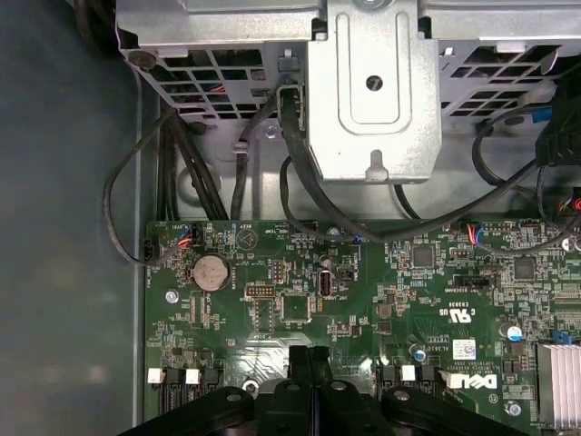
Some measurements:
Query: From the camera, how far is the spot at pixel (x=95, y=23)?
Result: Depth: 148 millimetres.
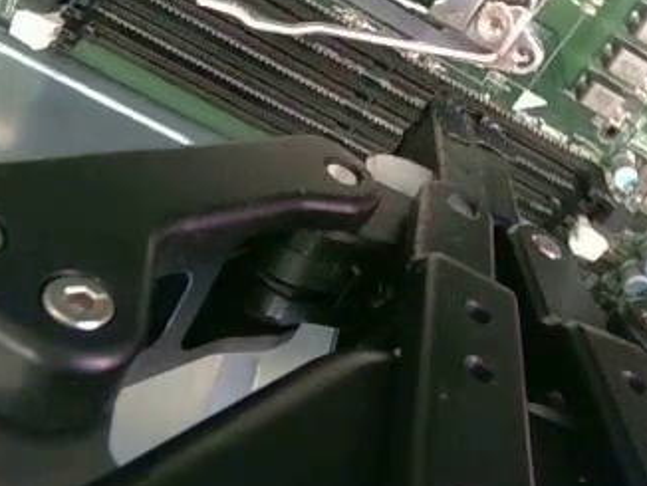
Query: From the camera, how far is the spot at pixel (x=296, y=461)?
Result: Depth: 72 millimetres.
